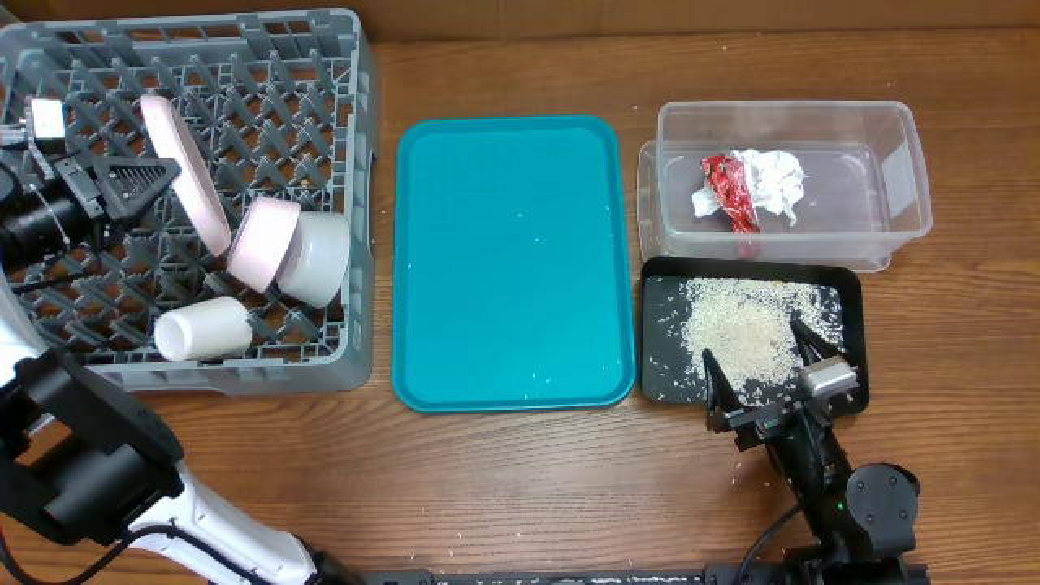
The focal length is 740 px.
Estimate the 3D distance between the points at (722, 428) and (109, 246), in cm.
60.7
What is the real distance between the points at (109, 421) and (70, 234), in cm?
26.0
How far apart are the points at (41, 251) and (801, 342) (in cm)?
71.1
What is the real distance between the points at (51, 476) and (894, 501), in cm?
61.3
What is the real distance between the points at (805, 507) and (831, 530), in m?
0.03
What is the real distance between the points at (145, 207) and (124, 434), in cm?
29.2
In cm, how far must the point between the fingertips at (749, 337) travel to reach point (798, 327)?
4.9
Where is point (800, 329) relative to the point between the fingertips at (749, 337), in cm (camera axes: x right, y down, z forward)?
4.8, -0.8, -0.6
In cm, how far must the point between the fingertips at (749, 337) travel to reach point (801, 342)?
5.3
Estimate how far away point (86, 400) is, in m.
0.47
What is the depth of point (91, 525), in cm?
49.9
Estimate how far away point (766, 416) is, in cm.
67.7
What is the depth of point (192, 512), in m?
0.55
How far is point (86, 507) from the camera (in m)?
0.49
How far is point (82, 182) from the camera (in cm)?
65.8
